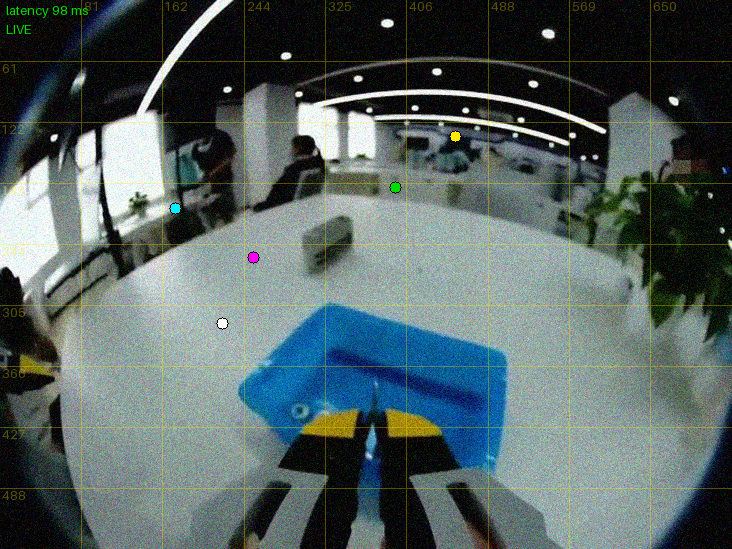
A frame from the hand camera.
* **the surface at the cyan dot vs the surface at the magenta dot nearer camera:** the surface at the magenta dot
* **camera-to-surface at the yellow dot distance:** 416.1 cm
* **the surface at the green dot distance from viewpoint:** 243.9 cm
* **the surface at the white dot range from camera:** 27.9 cm
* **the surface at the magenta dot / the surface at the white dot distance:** 21.0 cm
